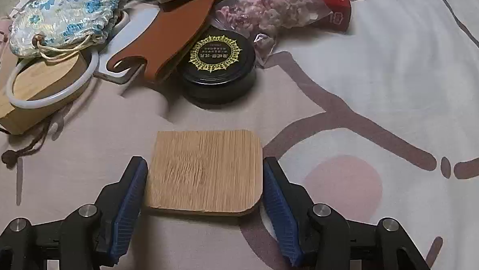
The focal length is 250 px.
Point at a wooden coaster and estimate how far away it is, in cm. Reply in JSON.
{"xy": [198, 171], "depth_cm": 11.1}
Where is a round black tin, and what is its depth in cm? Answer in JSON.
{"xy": [216, 71], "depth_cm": 13.5}
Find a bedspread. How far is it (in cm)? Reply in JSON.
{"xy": [400, 117], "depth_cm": 11.2}
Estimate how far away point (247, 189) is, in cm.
10.3
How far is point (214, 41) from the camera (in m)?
0.150
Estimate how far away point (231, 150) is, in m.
0.115
